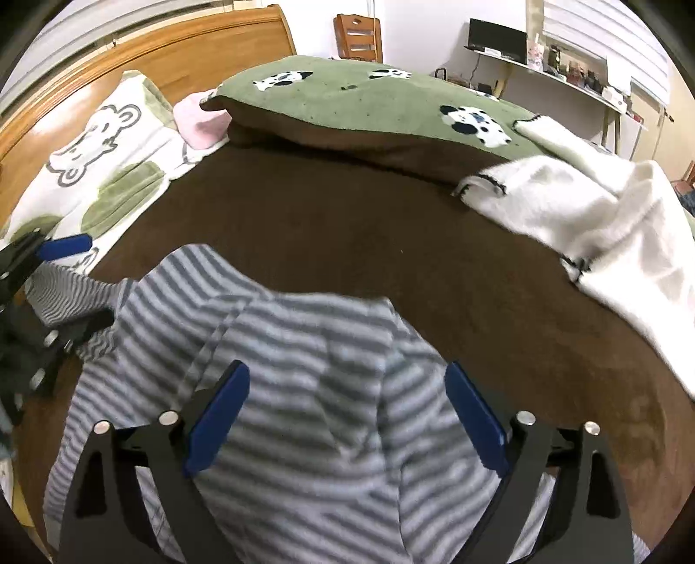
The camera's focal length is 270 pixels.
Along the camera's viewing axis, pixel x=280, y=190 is 17 in out.
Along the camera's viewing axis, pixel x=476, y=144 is 13 in out.
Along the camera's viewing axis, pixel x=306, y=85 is 17 in out.
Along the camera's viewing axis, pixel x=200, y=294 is 10 in out.
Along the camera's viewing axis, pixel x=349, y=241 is 13 in out.
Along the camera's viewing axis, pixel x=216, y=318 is 9 in out.
